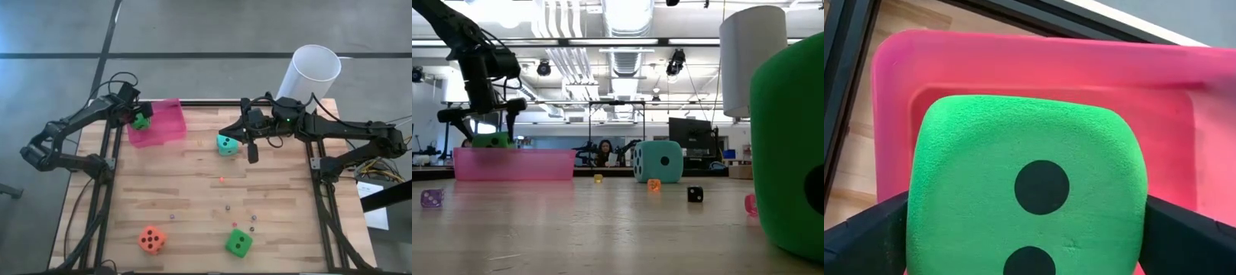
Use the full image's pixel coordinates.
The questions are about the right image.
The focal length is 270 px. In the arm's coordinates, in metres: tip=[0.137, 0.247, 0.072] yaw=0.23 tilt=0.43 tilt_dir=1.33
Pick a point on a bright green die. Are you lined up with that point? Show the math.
Bright green die: at (1024, 206)
Going straight down, the gripper lands at: (1021, 197)
Gap right in the picture ~ -0.007 m
Gap up in the picture ~ 0.002 m
Picture right, in the arm's axes = (cos(yaw), sin(yaw)) = (cos(0.23), sin(0.23)) = (0.974, 0.228)
Picture up, in the arm's axes = (-sin(yaw), cos(yaw)) = (-0.228, 0.974)
Move = gap right * picture right + gap up * picture up = -0.007 * (0.974, 0.228) + 0.002 * (-0.228, 0.974) = (-0.007, 0.000) m
Goal = tip + move = (0.137, 0.247) + (-0.007, 0.000) = (0.130, 0.247) m
Distance to move = sqrt((-0.007)**2 + 0.000**2) = 0.007 m
Lined up (within 0.02 m)? 0.007 < 0.02, so yes
